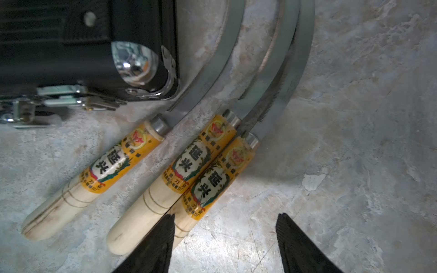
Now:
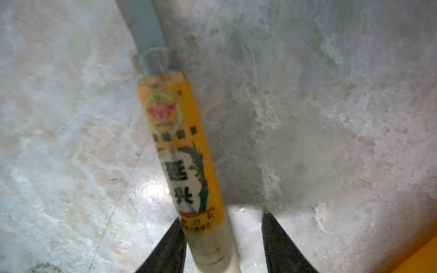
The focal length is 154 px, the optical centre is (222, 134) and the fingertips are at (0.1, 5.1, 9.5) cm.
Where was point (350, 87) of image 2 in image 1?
[426, 195]
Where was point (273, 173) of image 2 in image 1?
[377, 245]
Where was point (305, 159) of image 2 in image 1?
[400, 238]
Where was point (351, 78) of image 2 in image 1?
[427, 190]
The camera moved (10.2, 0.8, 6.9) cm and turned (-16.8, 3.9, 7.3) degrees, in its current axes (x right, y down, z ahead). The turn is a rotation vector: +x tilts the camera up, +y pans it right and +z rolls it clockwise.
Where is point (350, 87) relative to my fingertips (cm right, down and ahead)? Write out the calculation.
Match in image 1: (426, 195)
Lens distortion: small, but non-square pixels can throw off triangulation
Depth ~ 7.8 cm
Right of the camera ~ 6.5 cm
Down from the camera ~ -2.2 cm
From the fingertips = (right, down, depth) - fingertips = (6.5, -2.2, 7.8) - (0.1, 5.1, 9.5) = (6.4, -7.3, -1.7) cm
Between the fingers? no
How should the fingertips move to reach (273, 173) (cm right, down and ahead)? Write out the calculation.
Match in image 1: (377, 245)
Lens distortion: small
Without the rotation = (377, 245) rotated by (16.8, -3.9, -7.3) degrees = (348, 168)
Disparity in x = 348 - 273 = 75 px
Pixels from centre = 348 - 222 = 126 px
Depth = (focal length * move right - pixels from centre * move ahead) / disparity = (154 * 10.2 - 126 * 6.9) / 75 = (1570.8 - 869.4) / 75 = 701.4 / 75 = 9.4 cm
Right of the camera ~ 3.1 cm
Down from the camera ~ 2.2 cm
From the fingertips = (right, down, depth) - fingertips = (3.1, 2.2, 9.4) - (0.1, 5.1, 9.5) = (3.0, -2.9, -0.1) cm
Between the fingers? no
